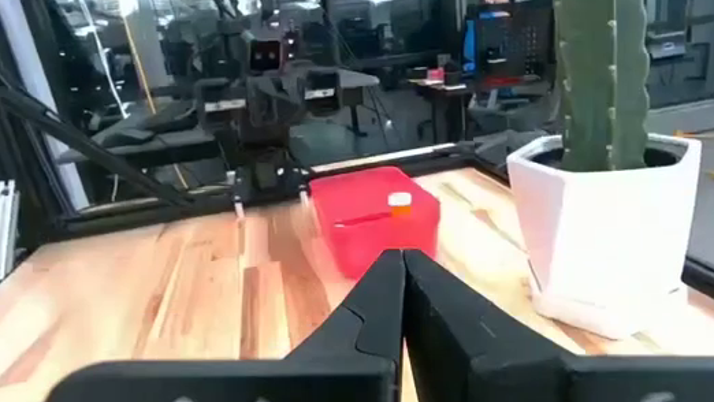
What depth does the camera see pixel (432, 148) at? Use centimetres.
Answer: 95
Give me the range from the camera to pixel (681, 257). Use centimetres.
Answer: 34
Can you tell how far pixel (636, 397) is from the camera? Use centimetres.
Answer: 4
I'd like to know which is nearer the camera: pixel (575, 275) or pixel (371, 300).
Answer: pixel (371, 300)
